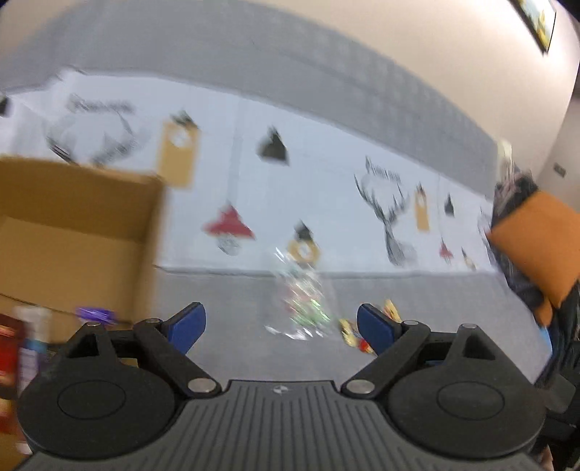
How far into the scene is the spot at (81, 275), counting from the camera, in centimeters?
~25.4 centimeters

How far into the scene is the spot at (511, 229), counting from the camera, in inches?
~30.9 inches

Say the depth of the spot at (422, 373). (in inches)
~2.4 inches

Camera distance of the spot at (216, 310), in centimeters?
~33.7 centimeters

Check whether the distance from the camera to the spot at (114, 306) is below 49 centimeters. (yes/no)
Yes

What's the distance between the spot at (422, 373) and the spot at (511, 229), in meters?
~1.128 meters

